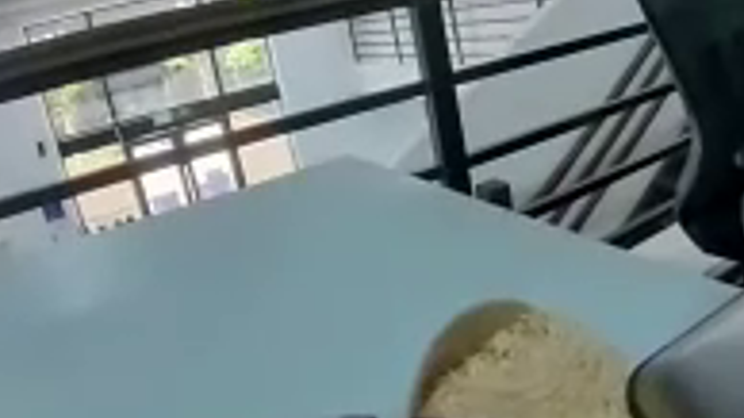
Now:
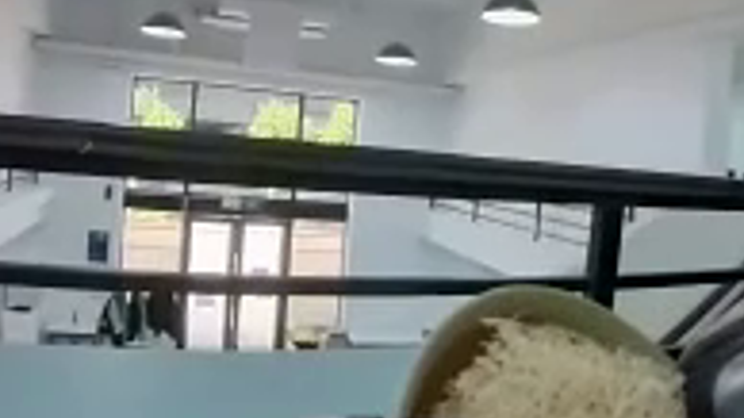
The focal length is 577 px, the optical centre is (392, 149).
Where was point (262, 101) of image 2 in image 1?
[157, 5]
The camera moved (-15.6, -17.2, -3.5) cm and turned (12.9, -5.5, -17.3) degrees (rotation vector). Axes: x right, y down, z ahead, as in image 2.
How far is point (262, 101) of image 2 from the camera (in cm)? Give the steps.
Same point in image 1: (157, 5)
Lens distortion: too large to triangulate
Depth: about 614.2 cm
